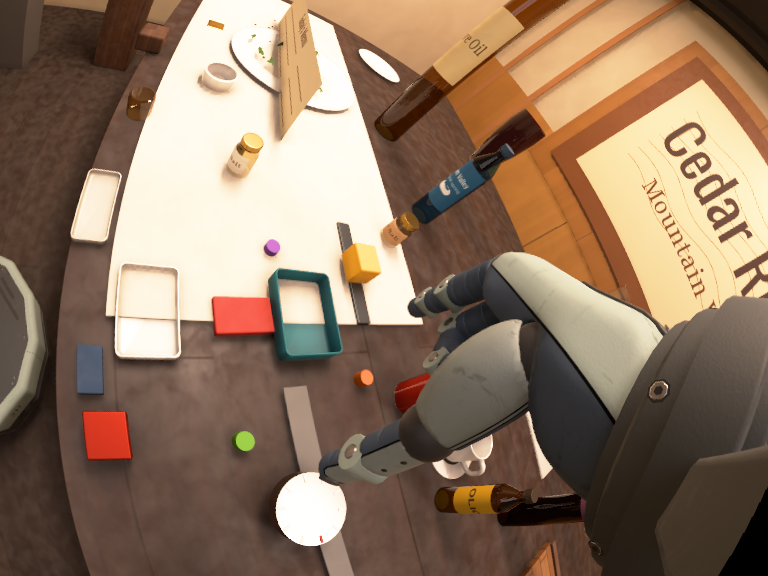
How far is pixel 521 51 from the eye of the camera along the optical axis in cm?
228.0

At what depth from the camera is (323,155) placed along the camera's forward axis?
742 millimetres

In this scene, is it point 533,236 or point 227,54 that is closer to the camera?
point 227,54

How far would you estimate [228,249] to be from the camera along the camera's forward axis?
484 millimetres

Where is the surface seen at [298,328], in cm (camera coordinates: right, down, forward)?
(-13.6, 6.5, 51.7)

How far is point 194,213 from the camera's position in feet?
1.520

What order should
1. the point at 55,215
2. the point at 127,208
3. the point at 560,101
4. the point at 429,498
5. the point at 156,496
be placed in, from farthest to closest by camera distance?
the point at 560,101 > the point at 55,215 > the point at 429,498 > the point at 127,208 > the point at 156,496

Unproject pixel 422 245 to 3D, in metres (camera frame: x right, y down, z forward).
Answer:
(0.102, -0.112, 0.871)

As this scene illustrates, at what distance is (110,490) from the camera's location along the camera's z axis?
0.791 ft

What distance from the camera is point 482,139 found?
2.514 metres

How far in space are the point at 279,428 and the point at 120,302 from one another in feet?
0.919

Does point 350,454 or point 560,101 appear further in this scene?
point 560,101

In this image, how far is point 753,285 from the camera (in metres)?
1.017

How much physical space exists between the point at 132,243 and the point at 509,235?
138.1cm

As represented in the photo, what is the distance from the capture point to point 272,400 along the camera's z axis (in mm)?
442

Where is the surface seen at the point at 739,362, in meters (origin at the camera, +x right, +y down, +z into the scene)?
(0.047, 0.010, 0.025)

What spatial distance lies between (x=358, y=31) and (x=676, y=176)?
8.121 ft

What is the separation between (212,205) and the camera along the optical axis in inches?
19.36

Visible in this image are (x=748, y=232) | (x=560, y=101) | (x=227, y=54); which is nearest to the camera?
(x=227, y=54)

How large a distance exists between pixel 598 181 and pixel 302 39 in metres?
1.954

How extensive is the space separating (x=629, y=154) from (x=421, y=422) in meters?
2.363

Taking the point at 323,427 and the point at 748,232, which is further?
the point at 748,232

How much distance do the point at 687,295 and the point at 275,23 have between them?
94.28 inches
